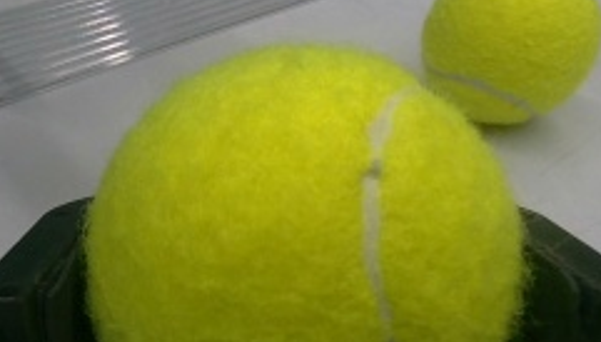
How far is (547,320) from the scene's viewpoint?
0.082 metres

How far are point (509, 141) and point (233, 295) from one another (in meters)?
0.205

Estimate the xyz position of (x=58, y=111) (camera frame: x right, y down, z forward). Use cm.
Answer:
(-10.4, -2.6, 22.5)

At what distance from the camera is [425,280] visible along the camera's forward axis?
0.063m

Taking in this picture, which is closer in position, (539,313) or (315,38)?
(539,313)

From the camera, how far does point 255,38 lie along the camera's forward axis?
0.292 metres

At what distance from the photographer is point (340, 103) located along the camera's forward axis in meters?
0.066

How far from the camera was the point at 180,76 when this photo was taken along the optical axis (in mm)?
257

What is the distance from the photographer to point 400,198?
0.063 metres

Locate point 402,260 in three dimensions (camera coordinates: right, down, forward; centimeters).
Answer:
(1.1, 1.0, 6.2)

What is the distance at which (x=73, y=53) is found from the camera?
10.36 inches

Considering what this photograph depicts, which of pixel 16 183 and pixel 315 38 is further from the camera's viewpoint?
pixel 315 38

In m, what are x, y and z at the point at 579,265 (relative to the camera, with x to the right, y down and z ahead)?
(0.040, 0.014, 0.082)

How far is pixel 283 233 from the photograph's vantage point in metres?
0.060

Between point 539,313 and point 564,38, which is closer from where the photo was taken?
point 539,313

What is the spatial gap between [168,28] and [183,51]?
0.087 ft

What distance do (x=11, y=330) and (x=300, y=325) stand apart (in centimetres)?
3.6

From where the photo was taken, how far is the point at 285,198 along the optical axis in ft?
0.198

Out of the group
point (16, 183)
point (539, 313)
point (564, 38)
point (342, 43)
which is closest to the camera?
point (539, 313)

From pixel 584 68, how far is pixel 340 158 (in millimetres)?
190

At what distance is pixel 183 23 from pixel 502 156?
0.583 feet

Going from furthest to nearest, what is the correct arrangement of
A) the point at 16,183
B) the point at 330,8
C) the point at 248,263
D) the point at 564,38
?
the point at 330,8
the point at 564,38
the point at 16,183
the point at 248,263
